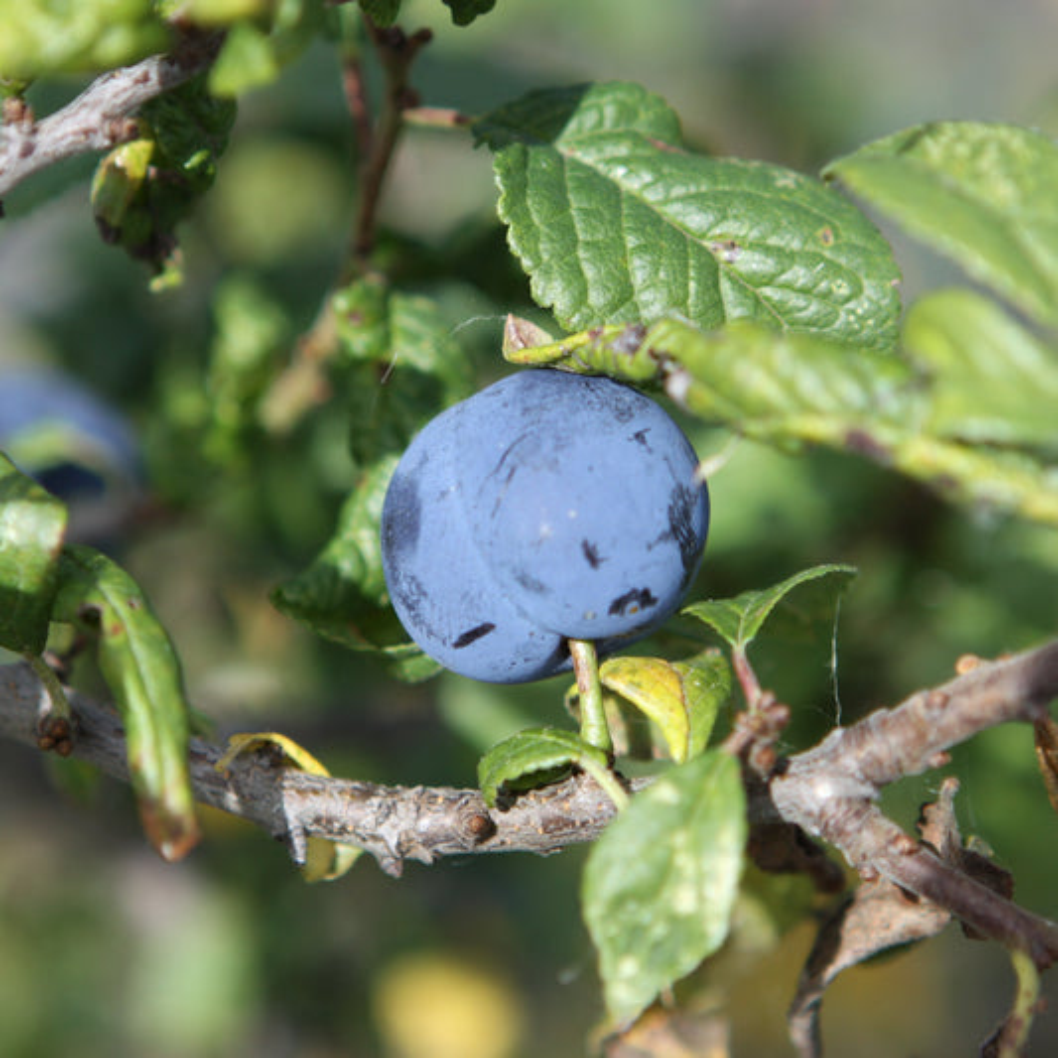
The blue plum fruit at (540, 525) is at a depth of 11.0 cm.
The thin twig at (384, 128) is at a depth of 15.4 cm.
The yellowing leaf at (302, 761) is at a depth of 12.3 cm.
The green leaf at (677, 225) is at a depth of 12.6 cm.
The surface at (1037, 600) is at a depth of 19.6 cm.
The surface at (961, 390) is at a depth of 9.2 cm.
